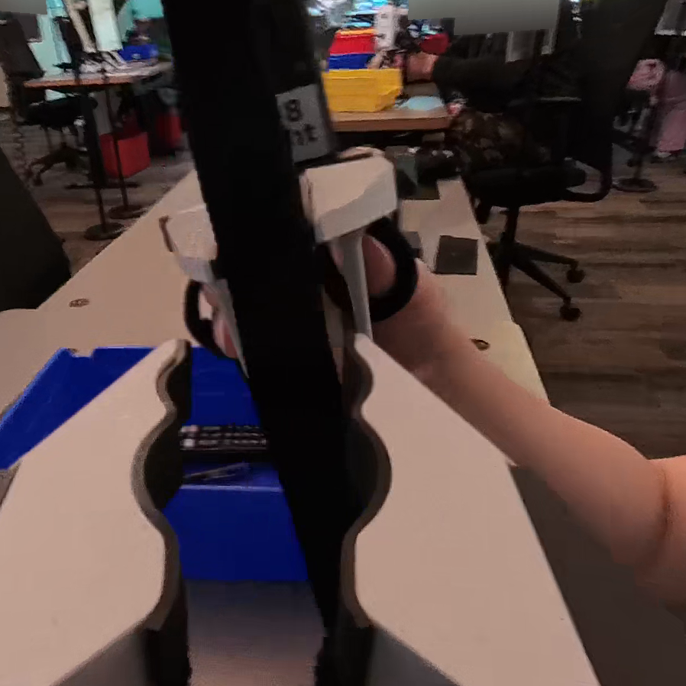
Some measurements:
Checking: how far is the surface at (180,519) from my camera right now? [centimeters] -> About 41.0 centimeters.
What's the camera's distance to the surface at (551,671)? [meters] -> It's roughly 0.066 meters from the lens.
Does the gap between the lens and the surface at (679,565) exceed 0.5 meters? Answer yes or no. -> no
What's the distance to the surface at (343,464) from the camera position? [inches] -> That's 5.9 inches.
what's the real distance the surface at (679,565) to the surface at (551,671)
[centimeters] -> 39.3 centimeters or so.
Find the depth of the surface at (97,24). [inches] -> Somewhere near 131.3 inches.
